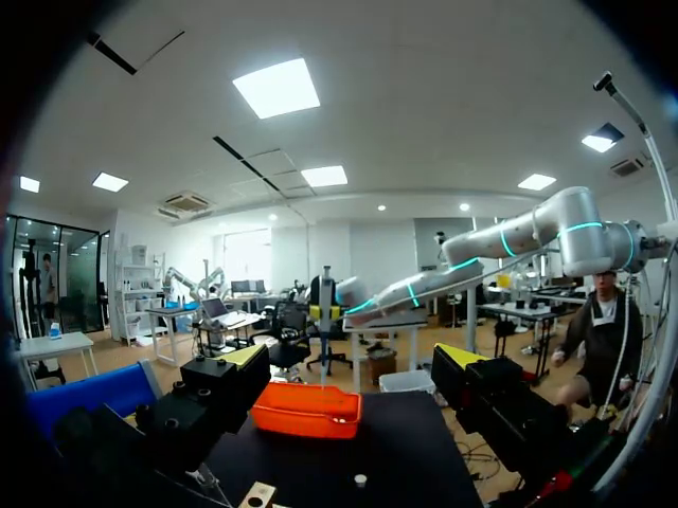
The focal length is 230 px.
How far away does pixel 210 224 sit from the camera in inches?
182.25

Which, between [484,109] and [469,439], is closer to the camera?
[469,439]

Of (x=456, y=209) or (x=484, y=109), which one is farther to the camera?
(x=456, y=209)

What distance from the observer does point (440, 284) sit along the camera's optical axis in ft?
2.167

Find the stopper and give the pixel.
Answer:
[360, 482]

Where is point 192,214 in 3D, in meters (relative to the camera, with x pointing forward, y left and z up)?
(3.934, 3.409, 1.091)

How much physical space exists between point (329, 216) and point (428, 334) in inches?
127.62

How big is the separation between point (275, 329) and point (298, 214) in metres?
2.965

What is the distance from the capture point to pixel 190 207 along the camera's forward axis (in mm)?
3465

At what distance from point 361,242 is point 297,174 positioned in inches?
106.17

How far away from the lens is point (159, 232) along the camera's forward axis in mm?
3630

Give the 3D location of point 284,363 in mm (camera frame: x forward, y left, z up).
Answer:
(1681, 537, -821)

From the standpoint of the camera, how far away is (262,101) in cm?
137.8

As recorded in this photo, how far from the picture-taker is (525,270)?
13.286 ft

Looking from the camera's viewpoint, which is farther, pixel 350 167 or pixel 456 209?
pixel 456 209

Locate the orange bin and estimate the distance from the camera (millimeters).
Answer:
[308, 409], 560 millimeters

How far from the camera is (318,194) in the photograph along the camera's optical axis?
385.5cm

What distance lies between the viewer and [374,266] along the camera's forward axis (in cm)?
529.4

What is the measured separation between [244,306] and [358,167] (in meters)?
4.202
